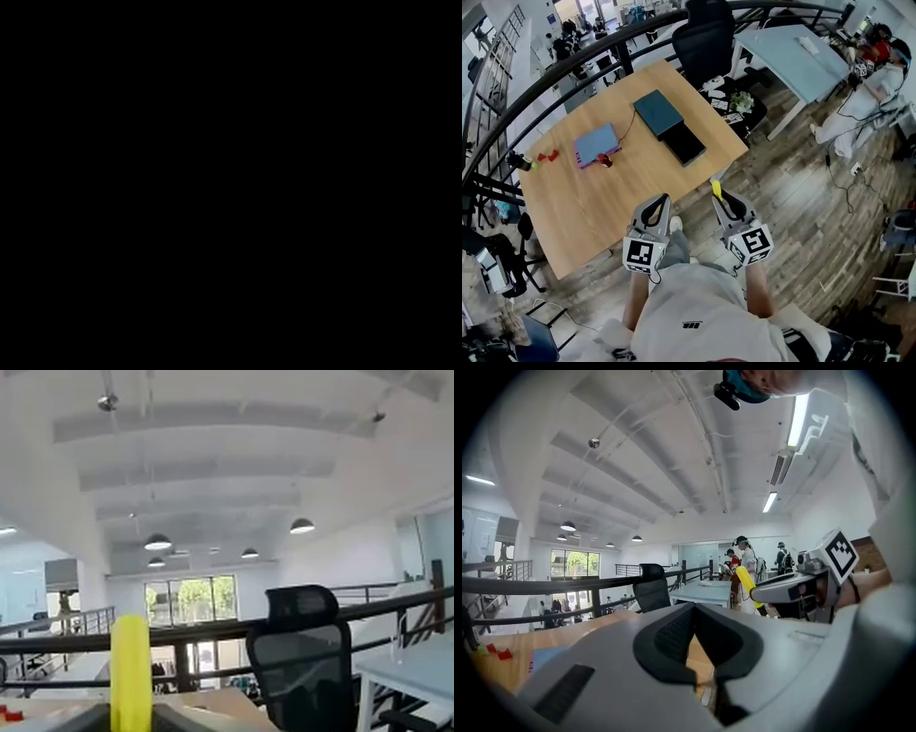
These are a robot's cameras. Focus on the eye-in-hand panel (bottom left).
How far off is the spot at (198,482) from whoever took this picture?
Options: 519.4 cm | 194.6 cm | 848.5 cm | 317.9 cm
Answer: 519.4 cm
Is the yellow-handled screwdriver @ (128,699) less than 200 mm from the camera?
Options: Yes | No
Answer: Yes
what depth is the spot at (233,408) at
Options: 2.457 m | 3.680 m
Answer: 3.680 m
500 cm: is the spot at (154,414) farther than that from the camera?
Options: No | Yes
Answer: No
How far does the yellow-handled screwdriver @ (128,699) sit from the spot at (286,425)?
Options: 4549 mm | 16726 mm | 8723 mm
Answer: 4549 mm
